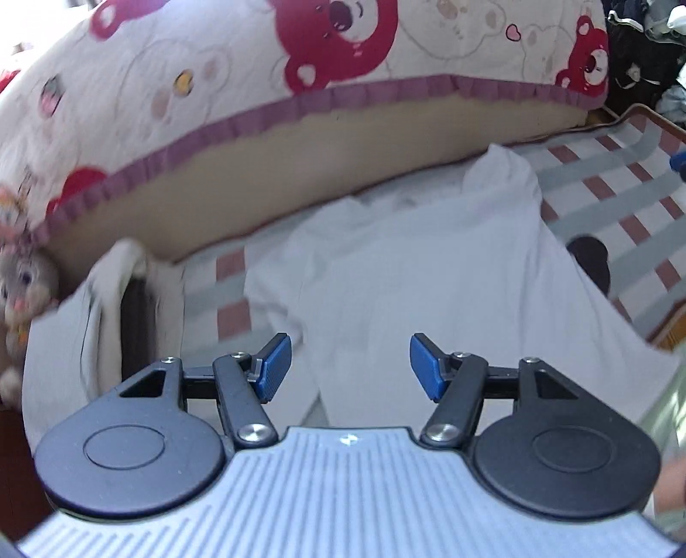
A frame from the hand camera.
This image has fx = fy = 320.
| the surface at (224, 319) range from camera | 52.8 centimeters. |
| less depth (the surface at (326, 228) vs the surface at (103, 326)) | The surface at (103, 326). |
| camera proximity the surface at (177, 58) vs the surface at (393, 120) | The surface at (177, 58). |
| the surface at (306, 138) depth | 49.4 centimeters. |
